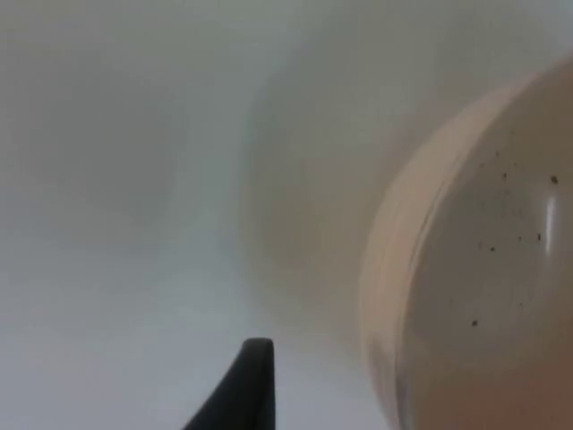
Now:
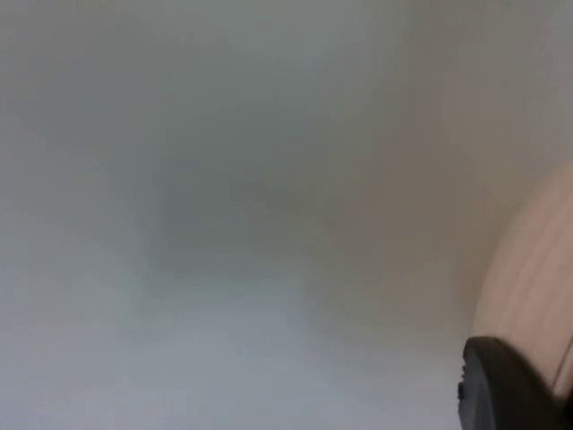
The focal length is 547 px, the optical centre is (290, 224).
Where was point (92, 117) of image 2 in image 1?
[184, 129]
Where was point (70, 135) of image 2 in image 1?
[170, 141]
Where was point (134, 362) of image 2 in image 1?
[213, 312]
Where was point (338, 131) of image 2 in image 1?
[360, 137]
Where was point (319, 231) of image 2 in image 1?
[350, 215]
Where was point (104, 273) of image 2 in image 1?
[192, 241]
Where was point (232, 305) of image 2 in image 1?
[285, 272]
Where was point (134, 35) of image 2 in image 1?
[212, 72]
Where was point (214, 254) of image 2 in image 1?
[270, 230]
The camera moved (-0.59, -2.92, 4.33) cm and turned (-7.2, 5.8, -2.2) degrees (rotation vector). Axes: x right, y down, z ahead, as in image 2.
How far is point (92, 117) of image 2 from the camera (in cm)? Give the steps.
In image 1: (184, 129)
Lens distortion: small
Corrected for the turn = (184, 129) rotated by (7.2, -5.8, 2.2) degrees = (126, 47)
Parallax in y = 47 − 117 = -70 px
Pixels from centre = 47 − 224 = -177 px
Depth = (focal length × move down − pixels from centre × move ahead) / parallax = (547 × (-2.92) − (-177) × 4.33) / (-70) = (-1597.24 − (-766.41)) / (-70) = -830.83 / (-70) = 11.9 cm
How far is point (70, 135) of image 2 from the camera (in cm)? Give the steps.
In image 1: (170, 141)
Lens distortion: small
Corrected for the turn = (170, 141) rotated by (7.2, -5.8, 2.2) degrees = (111, 59)
Parallax in y = 59 − 135 = -76 px
Pixels from centre = 59 − 224 = -165 px
Depth = (focal length × move down − pixels from centre × move ahead) / parallax = (547 × (-2.92) − (-165) × 4.33) / (-76) = (-1597.24 − (-714.45)) / (-76) = -882.79 / (-76) = 11.6 cm
